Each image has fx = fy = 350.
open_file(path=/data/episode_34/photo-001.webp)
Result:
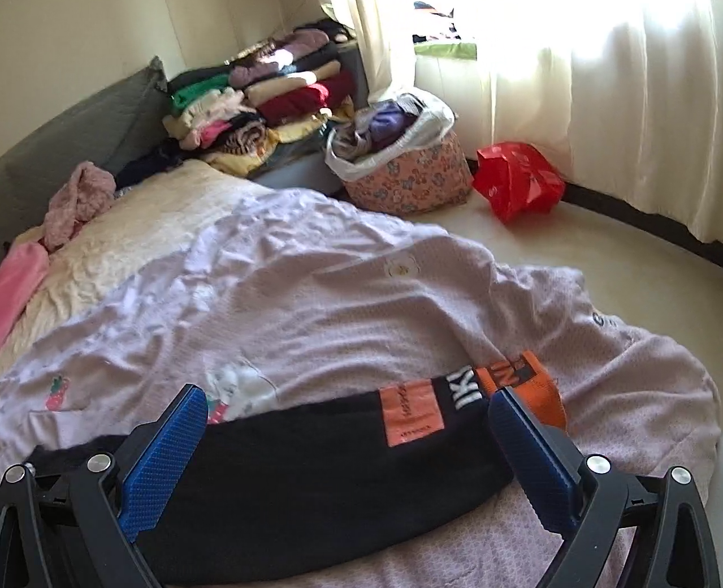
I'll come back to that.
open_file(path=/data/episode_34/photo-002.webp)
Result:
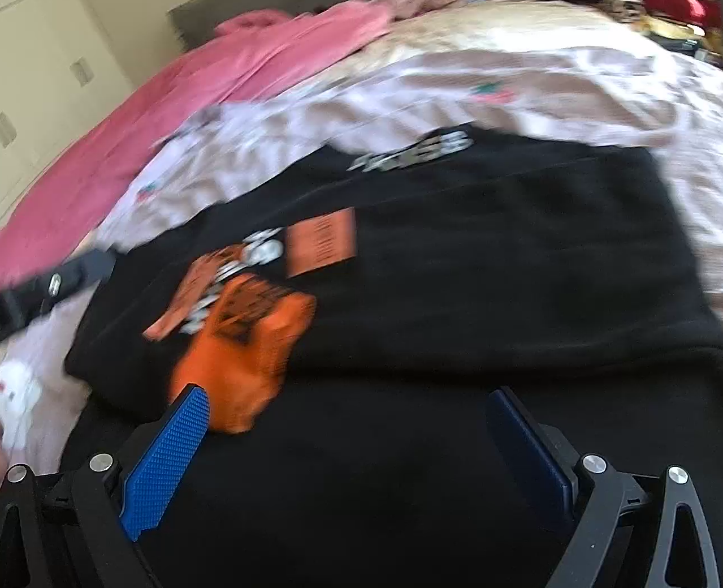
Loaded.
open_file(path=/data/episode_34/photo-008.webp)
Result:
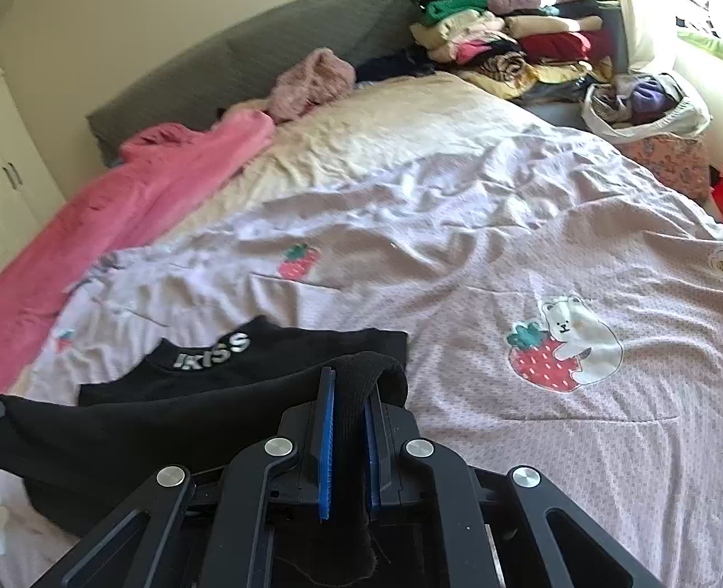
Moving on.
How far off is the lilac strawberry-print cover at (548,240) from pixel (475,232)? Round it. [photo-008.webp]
They're about 0.08 m apart.
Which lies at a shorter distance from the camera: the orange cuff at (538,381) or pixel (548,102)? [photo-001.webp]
It's the orange cuff at (538,381).
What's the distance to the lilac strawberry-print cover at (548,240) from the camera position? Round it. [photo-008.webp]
Roughly 0.30 m.
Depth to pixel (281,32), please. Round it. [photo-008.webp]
Roughly 1.45 m.
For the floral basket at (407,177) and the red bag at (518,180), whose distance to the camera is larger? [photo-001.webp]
The floral basket is farther.
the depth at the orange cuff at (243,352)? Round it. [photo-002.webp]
Around 0.17 m.
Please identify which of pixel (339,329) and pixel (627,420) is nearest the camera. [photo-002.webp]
The nearer one is pixel (627,420).
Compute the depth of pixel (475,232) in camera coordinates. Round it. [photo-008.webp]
0.35 m, roughly.
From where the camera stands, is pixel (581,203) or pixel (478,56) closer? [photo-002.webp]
Closer: pixel (581,203)
